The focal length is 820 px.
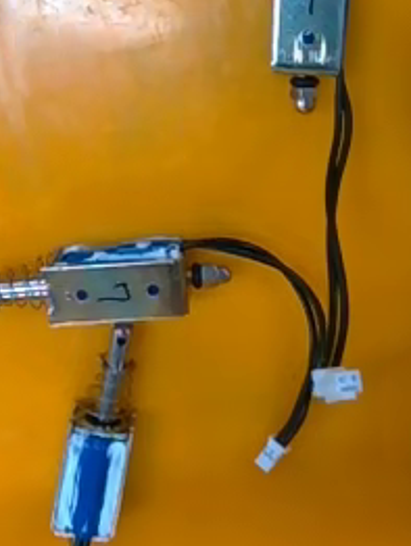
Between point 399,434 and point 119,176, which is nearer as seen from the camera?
point 119,176

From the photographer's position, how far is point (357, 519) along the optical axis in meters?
0.211

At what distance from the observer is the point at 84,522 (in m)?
0.195

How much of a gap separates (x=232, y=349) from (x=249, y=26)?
0.074 metres

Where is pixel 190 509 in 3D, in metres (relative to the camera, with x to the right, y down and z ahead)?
(-0.004, 0.061, 0.210)

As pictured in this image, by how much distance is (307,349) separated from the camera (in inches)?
7.73

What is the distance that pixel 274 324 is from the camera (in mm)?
194

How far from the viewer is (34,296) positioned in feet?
0.597

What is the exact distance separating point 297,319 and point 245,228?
26 millimetres

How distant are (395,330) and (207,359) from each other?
0.150 feet

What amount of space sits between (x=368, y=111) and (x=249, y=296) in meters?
0.050

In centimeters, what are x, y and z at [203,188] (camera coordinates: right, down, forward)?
(0.0, -1.9, 18.4)

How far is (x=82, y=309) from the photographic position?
177 millimetres

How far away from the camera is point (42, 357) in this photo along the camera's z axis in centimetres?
19.7

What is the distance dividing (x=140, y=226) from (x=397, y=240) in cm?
5.9

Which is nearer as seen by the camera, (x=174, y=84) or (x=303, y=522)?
(x=174, y=84)

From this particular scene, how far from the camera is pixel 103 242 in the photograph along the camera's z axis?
18.8cm

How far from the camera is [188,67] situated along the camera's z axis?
6.93 inches

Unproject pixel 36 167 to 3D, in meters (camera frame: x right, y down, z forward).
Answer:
(-0.036, -0.023, 0.182)

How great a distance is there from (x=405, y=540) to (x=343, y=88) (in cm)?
12.0

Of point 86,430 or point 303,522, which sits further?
point 303,522
